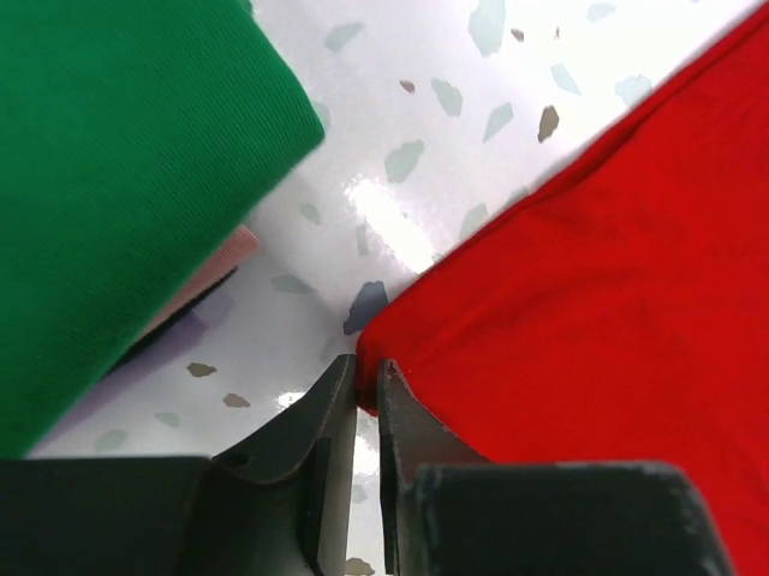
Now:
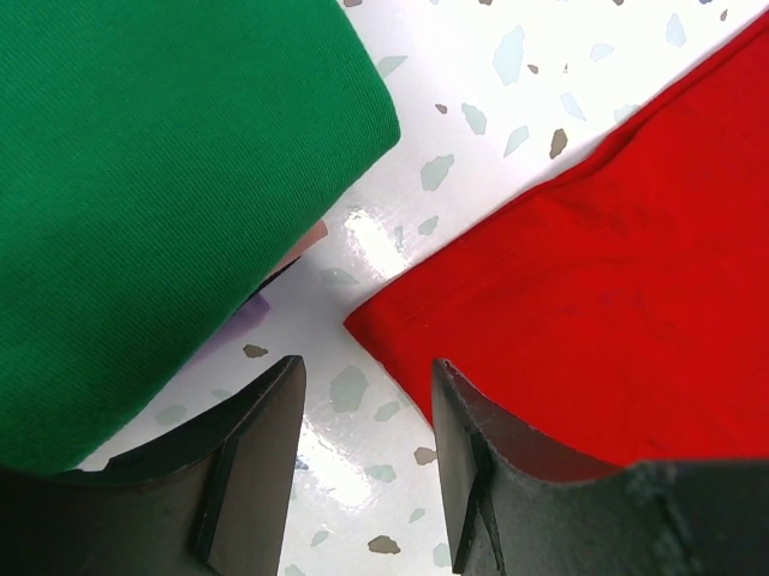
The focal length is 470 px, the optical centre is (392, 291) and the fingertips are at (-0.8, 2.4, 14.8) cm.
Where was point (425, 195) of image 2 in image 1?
[391, 188]
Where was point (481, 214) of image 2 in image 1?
[458, 209]
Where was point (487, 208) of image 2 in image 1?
[464, 201]
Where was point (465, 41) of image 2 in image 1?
[434, 3]
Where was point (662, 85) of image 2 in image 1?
[673, 68]
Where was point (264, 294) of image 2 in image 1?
[199, 313]
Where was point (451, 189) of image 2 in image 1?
[421, 180]
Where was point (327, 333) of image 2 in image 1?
[293, 348]
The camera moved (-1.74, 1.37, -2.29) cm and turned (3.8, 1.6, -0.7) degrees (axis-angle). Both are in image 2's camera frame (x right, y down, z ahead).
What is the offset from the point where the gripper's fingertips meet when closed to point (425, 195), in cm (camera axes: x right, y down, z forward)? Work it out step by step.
In image 1: (391, 188)
Lens distortion: small
Without the rotation = (391, 188) rotated by (-3.8, -1.6, 0.7) degrees = (379, 220)
Shift in x = 379 - 425 = -46 px
Pixels from centre = 379 - 392 = -13 px
Depth = (focal length * move right - pixels from centre * move ahead) / shift = (470 * (-1.74) - (-13) * (-2.29)) / (-46) = (-817.8 - 29.77) / (-46) = -847.57 / (-46) = 18.4 cm
Right of the camera = (x - centre x) * depth / focal length = (425 - 392) * 18.4 / 470 = 1.3 cm
Down from the camera = (y - centre y) * depth / focal length = (195 - 291) * 18.4 / 470 = -3.8 cm
Offset = (right, down, depth) - fingertips = (1.3, -3.8, 18.4) - (-0.8, 2.4, 14.8) = (2.1, -6.2, 3.6) cm
Is that point where the fingertips would close? no
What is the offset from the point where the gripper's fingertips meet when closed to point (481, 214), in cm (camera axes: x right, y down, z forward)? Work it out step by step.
In image 1: (458, 209)
Lens distortion: small
Without the rotation = (458, 209) rotated by (-3.8, -1.6, 0.7) degrees = (445, 242)
Shift in x = 445 - 481 = -36 px
Pixels from centre = 445 - 392 = 53 px
Depth = (focal length * move right - pixels from centre * move ahead) / shift = (470 * (-1.74) - 53 * (-2.29)) / (-36) = (-817.8 - (-121.37)) / (-36) = -696.43 / (-36) = 19.3 cm
Right of the camera = (x - centre x) * depth / focal length = (481 - 392) * 19.3 / 470 = 3.7 cm
Down from the camera = (y - centre y) * depth / focal length = (214 - 291) * 19.3 / 470 = -3.2 cm
Offset = (right, down, depth) - fingertips = (3.7, -3.2, 19.3) - (-0.8, 2.4, 14.8) = (4.5, -5.6, 4.5) cm
Is that point where the fingertips would close? no
